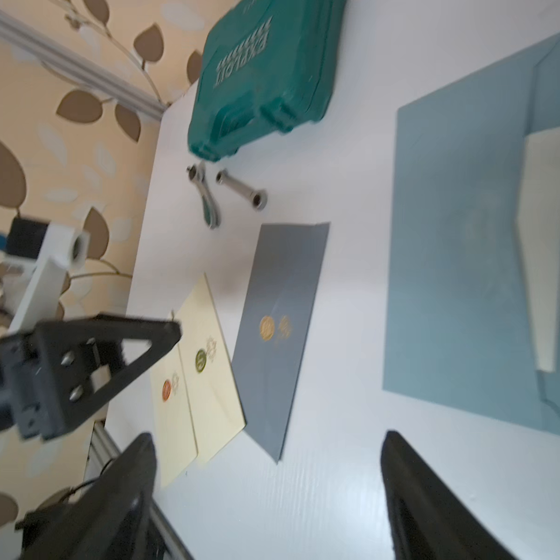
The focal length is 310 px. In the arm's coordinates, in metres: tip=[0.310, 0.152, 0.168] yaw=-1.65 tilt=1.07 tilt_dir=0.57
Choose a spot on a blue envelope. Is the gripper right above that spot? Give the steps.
Blue envelope: at (463, 351)
Going straight down, the gripper lands at: (454, 418)
Error right in the image ≈ 0.012 m
Error up in the image ≈ 0.039 m
Image right, in the arm's axes = (cos(yaw), sin(yaw)) = (cos(-1.65), sin(-1.65)) = (-0.079, -0.997)
Image up, in the arm's axes = (-sin(yaw), cos(yaw)) = (0.997, -0.079)
Move = error right × image right + error up × image up = 0.012 × (-0.079, -0.997) + 0.039 × (0.997, -0.079) = (0.038, -0.015) m
Target = tip + move = (0.310, 0.152) + (0.038, -0.015) = (0.348, 0.137) m
Length of the move = √(0.038² + (-0.015)²) = 0.041 m
Lined up (within 0.02 m)? 0.041 ≥ 0.02, so no
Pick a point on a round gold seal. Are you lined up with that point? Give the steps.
Round gold seal: at (267, 325)
Going straight down, the gripper lands at: (454, 418)
Error right in the image ≈ -0.171 m
Error up in the image ≈ 0.075 m
Image right, in the arm's axes = (cos(yaw), sin(yaw)) = (cos(-1.65), sin(-1.65)) = (-0.079, -0.997)
Image up, in the arm's axes = (-sin(yaw), cos(yaw)) = (0.997, -0.079)
Move = error right × image right + error up × image up = -0.171 × (-0.079, -0.997) + 0.075 × (0.997, -0.079) = (0.088, 0.165) m
Target = tip + move = (0.310, 0.152) + (0.088, 0.165) = (0.398, 0.317) m
Length of the move = √(0.088² + 0.165²) = 0.187 m
Lined up (within 0.02 m)? 0.187 ≥ 0.02, so no
